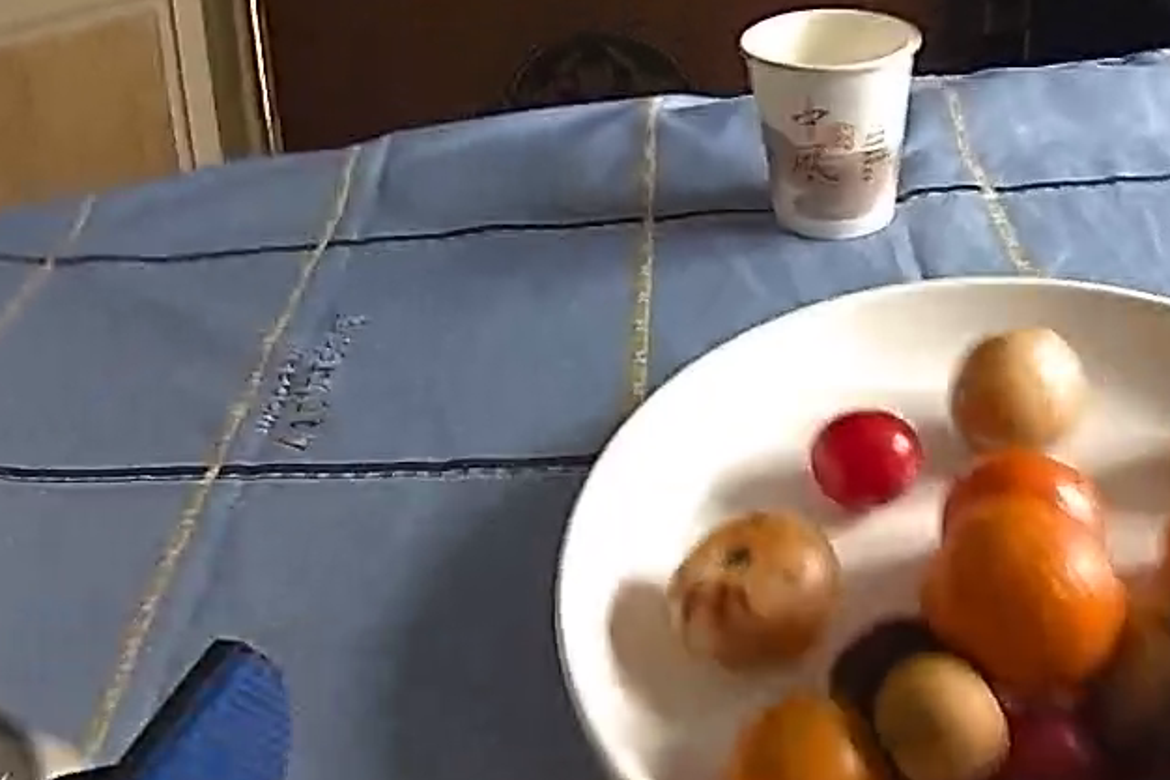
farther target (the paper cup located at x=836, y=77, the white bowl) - the paper cup
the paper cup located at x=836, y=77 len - 10.3 cm
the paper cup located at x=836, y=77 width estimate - 5.9 cm
